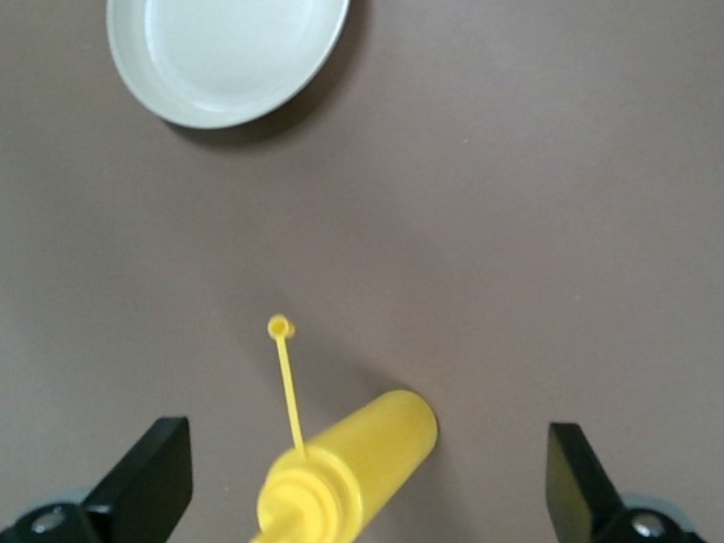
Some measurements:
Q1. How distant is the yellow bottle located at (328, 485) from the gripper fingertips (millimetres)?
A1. 106 mm.

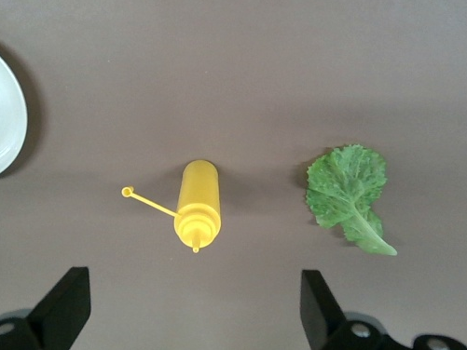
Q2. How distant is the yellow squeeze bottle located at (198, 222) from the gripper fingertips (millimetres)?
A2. 185 mm.

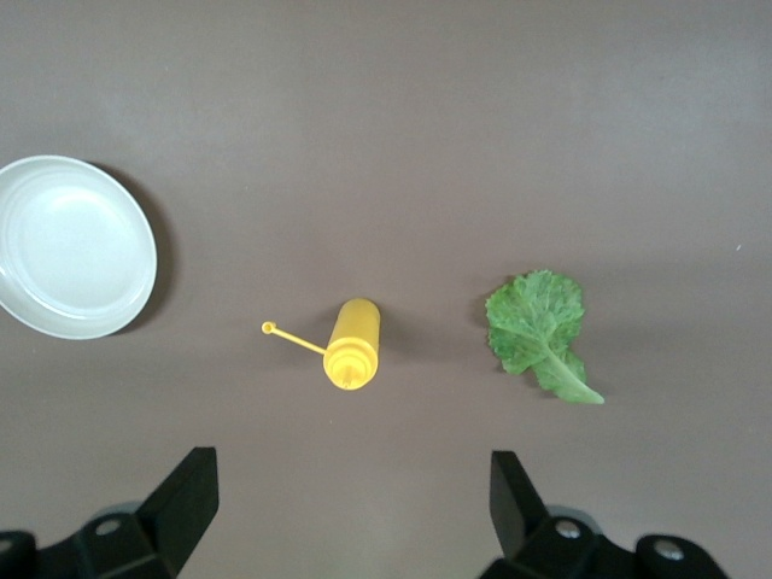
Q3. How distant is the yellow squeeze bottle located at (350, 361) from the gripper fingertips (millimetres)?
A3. 227 mm.

